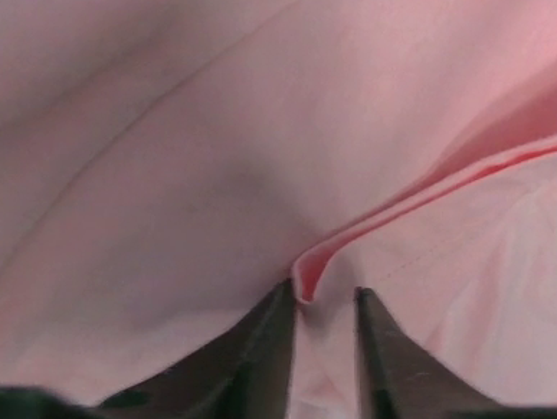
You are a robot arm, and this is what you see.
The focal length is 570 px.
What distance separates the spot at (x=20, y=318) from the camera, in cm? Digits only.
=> 12.7
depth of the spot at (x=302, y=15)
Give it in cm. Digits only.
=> 12.4
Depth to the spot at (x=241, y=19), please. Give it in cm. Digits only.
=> 11.9
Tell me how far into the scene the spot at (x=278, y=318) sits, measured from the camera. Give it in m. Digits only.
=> 0.146
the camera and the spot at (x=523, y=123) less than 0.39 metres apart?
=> Yes.
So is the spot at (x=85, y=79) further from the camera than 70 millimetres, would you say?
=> Yes.
